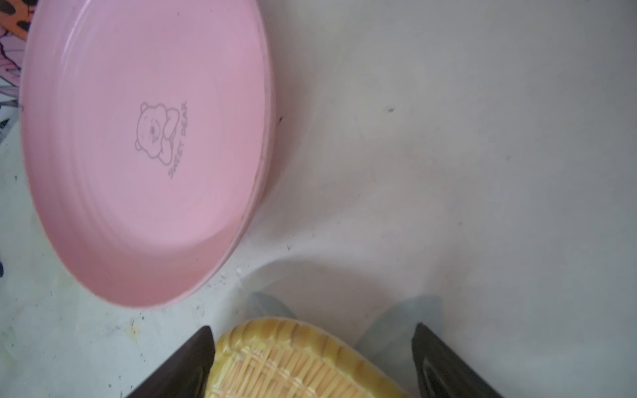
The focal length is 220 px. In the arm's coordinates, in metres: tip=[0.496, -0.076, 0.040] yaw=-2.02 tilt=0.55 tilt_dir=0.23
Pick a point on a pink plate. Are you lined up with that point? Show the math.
Pink plate: pixel (147, 96)
Where the gripper would land: (309, 338)
Error right in the picture ≈ -0.119 m
Error up in the picture ≈ 0.119 m
Picture right, in the arm's axes = (cos(yaw), sin(yaw)) = (cos(-2.02), sin(-2.02)) = (-0.434, -0.901)
Picture up, in the arm's axes = (-sin(yaw), cos(yaw)) = (0.901, -0.434)
Move = error right × picture right + error up × picture up = -0.119 × (-0.434, -0.901) + 0.119 × (0.901, -0.434) = (0.159, 0.056) m
New position = tip + move = (0.496, -0.076) + (0.159, 0.056) = (0.655, -0.020) m
Length of the move = √(0.159² + 0.056²) = 0.169 m
Lined up (within 0.02 m)? 0.169 ≥ 0.02, so no
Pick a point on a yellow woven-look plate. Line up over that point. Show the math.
Yellow woven-look plate: pixel (277, 358)
Where the gripper would land: (309, 338)
Error right in the picture ≈ -0.014 m
Error up in the picture ≈ -0.011 m
Picture right, in the arm's axes = (cos(yaw), sin(yaw)) = (cos(-2.02), sin(-2.02)) = (-0.434, -0.901)
Picture up, in the arm's axes = (-sin(yaw), cos(yaw)) = (0.901, -0.434)
Move = error right × picture right + error up × picture up = -0.014 × (-0.434, -0.901) + (-0.011) × (0.901, -0.434) = (-0.004, 0.017) m
New position = tip + move = (0.496, -0.076) + (-0.004, 0.017) = (0.492, -0.059) m
Length of the move = √((-0.004)² + 0.017²) = 0.017 m
Lined up already (within 0.02 m)? 0.017 < 0.02, so yes
